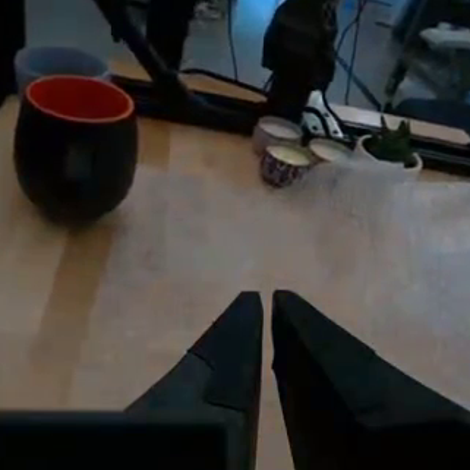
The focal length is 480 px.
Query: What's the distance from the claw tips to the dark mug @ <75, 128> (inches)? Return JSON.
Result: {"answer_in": 12.3}
